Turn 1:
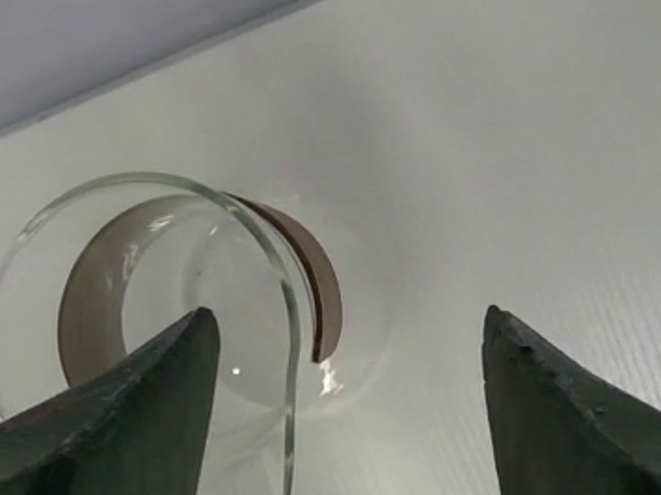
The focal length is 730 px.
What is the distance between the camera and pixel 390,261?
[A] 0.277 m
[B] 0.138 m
A

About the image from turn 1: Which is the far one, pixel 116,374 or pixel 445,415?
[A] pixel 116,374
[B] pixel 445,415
B

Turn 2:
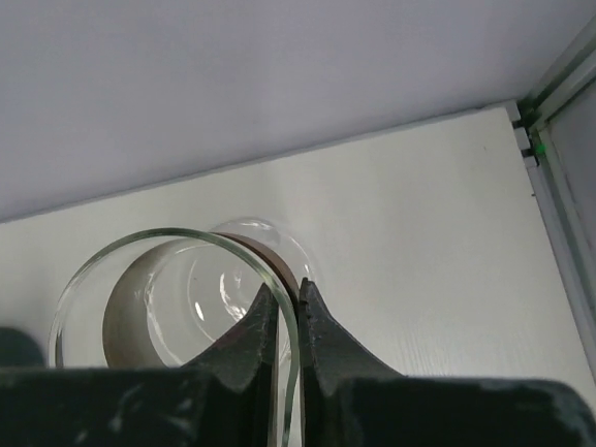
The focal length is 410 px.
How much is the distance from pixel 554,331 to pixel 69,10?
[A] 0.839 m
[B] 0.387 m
B

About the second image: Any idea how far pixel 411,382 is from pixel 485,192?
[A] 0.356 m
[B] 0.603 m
A

